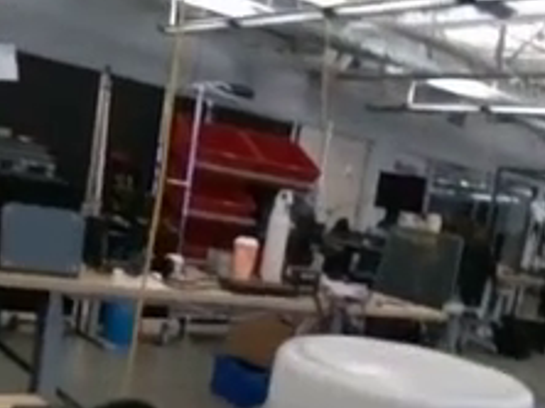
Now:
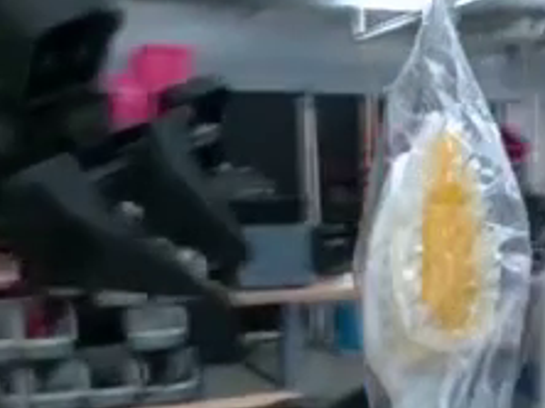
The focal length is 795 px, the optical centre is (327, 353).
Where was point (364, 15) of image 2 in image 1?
[176, 8]
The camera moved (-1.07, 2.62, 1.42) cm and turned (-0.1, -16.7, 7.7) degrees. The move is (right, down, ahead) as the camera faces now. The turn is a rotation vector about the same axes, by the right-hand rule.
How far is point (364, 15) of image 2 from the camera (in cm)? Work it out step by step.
Match in image 1: (176, 8)
Lens distortion: small
Corrected for the turn = (176, 8) rotated by (0.1, 16.7, -7.7) degrees = (365, 21)
Shift in y = 21 - 15 = 6 px, too small to triangulate
Estimated depth: about 510.8 cm
